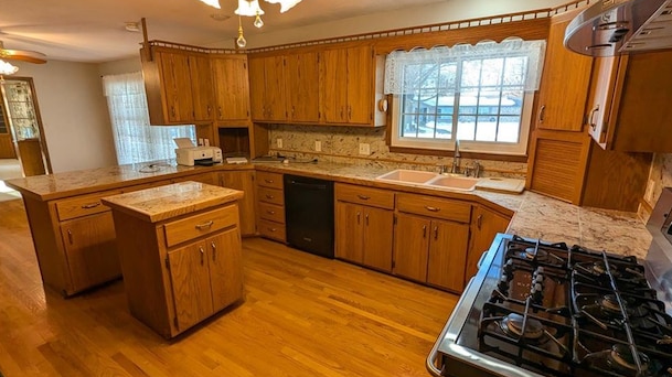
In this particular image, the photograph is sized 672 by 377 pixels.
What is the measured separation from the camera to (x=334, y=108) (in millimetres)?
3230

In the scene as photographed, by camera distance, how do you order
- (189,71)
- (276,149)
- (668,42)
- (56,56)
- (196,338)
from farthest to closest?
(56,56), (276,149), (189,71), (196,338), (668,42)

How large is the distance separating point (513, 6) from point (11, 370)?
159 inches

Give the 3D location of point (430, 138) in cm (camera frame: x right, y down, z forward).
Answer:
(90, -47, 309)

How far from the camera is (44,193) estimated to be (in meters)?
2.28

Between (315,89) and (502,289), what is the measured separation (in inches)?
108

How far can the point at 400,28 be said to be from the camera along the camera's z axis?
297 centimetres

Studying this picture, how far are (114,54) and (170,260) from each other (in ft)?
15.9

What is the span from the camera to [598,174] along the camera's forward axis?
1875mm

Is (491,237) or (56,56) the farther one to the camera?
(56,56)

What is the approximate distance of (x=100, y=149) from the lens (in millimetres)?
6535

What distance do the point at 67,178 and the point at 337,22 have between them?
2.83m

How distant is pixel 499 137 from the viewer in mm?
2759

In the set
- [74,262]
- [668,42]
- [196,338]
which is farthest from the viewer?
[74,262]

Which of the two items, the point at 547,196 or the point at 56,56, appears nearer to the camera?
the point at 547,196

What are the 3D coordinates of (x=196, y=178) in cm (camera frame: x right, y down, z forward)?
(-141, -11, 331)

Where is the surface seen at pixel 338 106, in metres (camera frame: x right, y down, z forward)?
(0.02, -0.81, 3.20)

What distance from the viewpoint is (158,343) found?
2.07 metres

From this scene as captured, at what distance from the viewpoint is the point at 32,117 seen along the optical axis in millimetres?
5797

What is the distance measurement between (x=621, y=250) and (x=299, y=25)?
3376 mm

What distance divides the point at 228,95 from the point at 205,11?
3.11 feet

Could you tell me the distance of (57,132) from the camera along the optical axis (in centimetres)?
593

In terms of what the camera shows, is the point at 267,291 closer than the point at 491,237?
No
